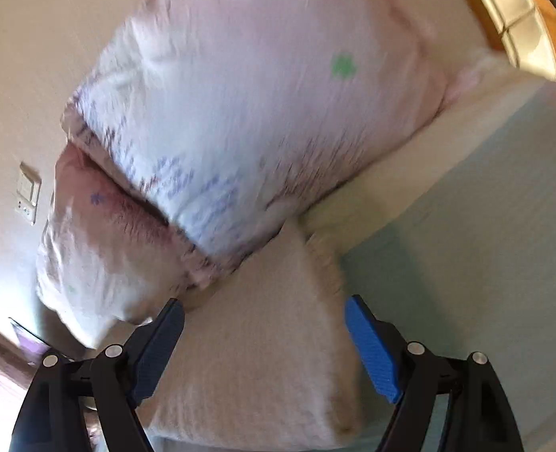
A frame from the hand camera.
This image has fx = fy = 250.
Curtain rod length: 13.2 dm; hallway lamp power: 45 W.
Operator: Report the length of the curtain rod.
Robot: The curtain rod is 13.2 dm long.
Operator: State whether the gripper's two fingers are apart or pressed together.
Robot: Apart, with the gripper open
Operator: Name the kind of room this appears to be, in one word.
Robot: Bedroom
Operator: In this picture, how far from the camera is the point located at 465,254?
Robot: It's roughly 13.4 centimetres from the lens.
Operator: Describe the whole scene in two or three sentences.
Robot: A tilted view shows large pale pillows with a faded floral pattern, resting beside a beige cloth and a grey-green fabric surface. Two dark gripper fingers reach in from the bottom edge, near the beige cloth. A white wall with a switch or outlet plate is visible at the upper left.
